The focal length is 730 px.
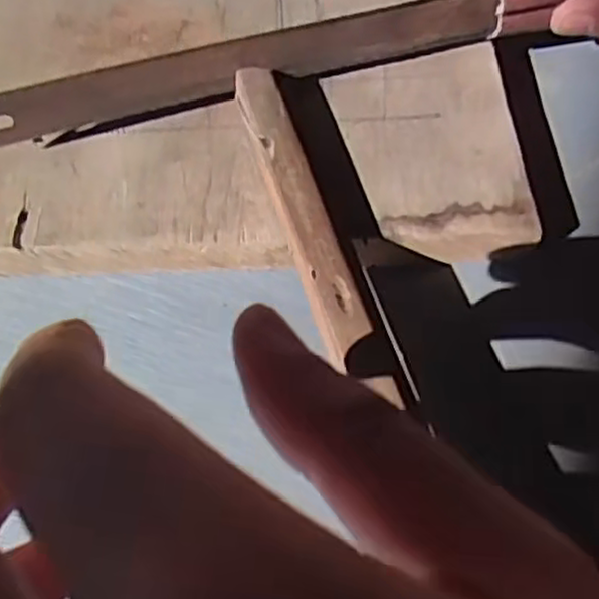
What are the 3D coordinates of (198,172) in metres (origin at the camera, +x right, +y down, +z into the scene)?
(-0.038, -0.047, 0.268)

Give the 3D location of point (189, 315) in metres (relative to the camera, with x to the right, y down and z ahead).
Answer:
(-0.040, 0.006, 0.261)

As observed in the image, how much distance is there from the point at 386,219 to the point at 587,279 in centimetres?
7.6

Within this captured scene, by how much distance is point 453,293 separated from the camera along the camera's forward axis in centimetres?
26.4

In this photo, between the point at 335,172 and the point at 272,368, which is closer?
the point at 272,368

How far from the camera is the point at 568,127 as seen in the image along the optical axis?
0.30 metres

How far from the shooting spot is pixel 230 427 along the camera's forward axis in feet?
0.78

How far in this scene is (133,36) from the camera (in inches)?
11.94

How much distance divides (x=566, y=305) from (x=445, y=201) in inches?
2.20

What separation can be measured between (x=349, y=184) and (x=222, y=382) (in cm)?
8.2

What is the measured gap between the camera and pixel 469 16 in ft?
0.93

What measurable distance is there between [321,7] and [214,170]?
0.10 meters

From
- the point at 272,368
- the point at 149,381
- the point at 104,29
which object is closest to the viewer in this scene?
the point at 272,368

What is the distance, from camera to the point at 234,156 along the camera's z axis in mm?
273

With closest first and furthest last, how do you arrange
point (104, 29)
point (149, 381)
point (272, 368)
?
point (272, 368) < point (149, 381) < point (104, 29)

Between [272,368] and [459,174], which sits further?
[459,174]

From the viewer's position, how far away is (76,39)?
30.5 cm

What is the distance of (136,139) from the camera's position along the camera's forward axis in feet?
0.91

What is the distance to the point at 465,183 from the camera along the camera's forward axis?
0.26 meters

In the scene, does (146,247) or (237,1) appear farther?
(237,1)

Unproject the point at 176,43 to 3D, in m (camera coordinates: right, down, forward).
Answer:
(-0.052, -0.107, 0.303)

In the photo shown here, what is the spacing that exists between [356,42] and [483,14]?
5.2cm

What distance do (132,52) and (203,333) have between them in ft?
0.42
